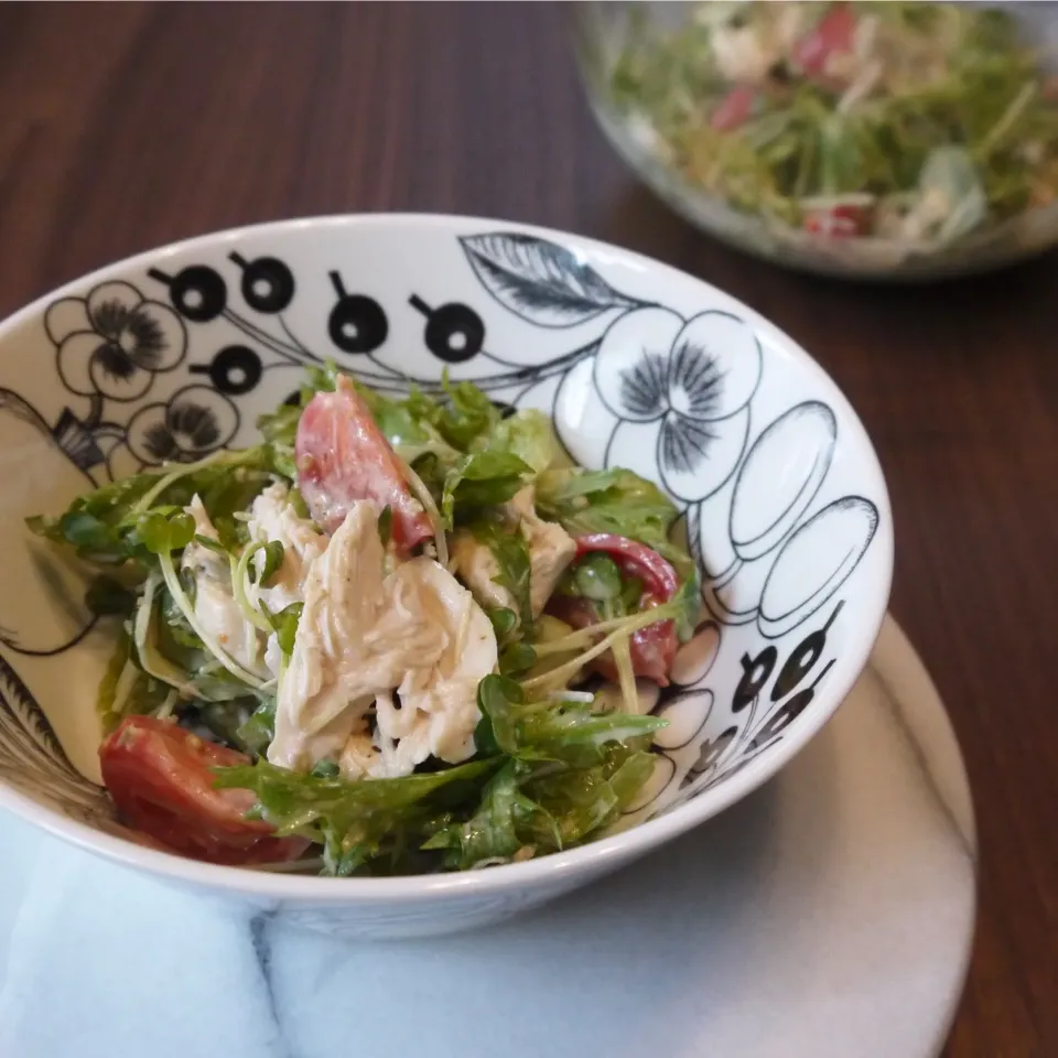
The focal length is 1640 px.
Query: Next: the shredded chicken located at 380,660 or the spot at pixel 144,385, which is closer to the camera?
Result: The shredded chicken located at 380,660.
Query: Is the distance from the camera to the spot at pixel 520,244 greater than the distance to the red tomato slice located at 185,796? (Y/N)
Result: Y.
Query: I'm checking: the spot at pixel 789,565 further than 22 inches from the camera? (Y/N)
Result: N.
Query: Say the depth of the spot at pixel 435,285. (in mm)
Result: 372 millimetres.
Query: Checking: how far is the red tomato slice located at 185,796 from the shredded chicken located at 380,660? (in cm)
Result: 4.2 centimetres.
